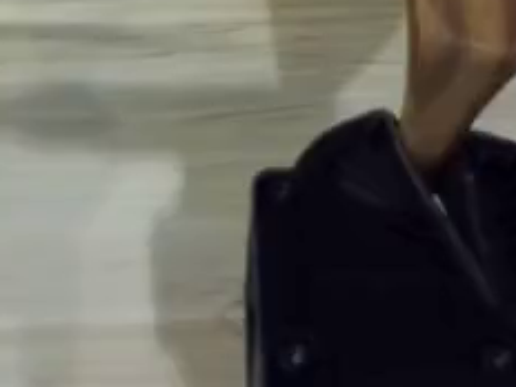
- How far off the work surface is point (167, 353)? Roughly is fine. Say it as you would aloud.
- zero centimetres
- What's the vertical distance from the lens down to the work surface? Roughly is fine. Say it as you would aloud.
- thirty-eight centimetres
